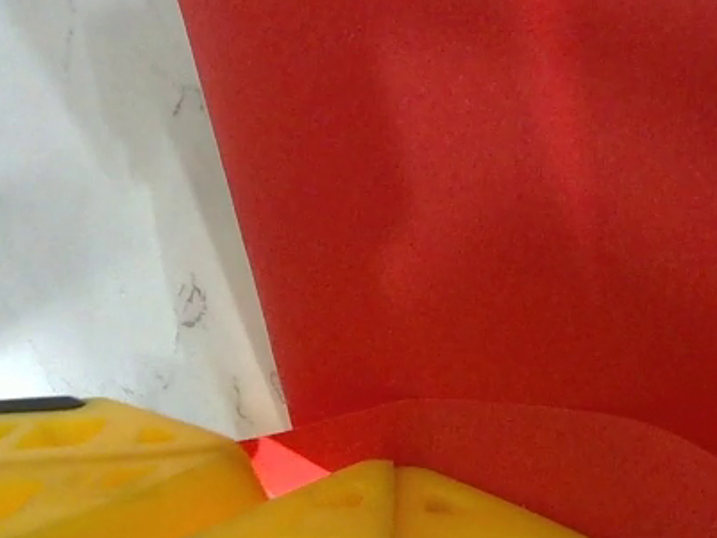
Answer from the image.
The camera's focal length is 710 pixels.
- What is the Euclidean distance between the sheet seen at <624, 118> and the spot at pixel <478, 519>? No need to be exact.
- ~0.04 m
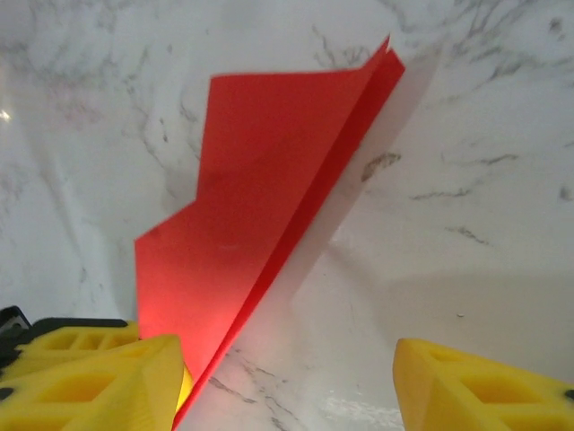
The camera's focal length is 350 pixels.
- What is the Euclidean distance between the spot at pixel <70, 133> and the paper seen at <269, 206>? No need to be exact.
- ~0.20 m
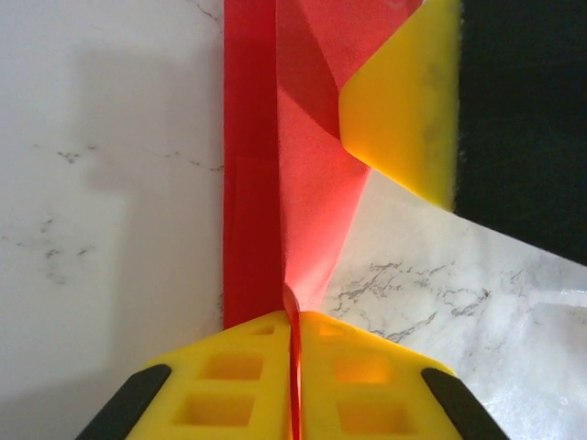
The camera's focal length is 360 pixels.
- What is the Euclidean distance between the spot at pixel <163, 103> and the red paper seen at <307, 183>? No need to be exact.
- ~0.04 m
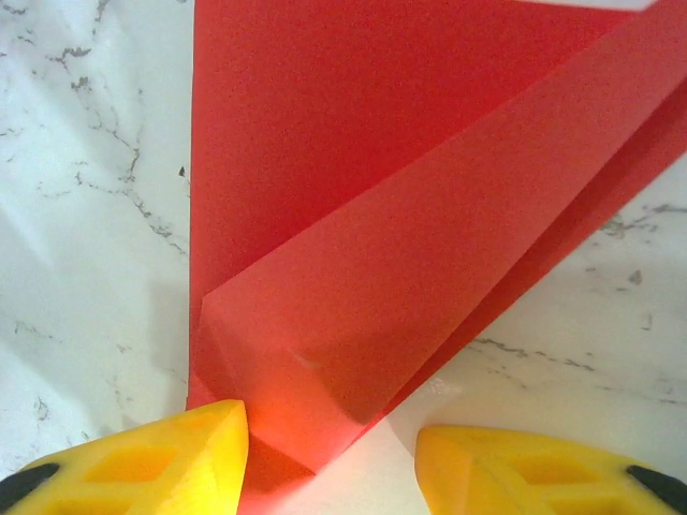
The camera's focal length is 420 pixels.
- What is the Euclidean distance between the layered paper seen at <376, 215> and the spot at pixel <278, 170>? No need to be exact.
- ~0.02 m
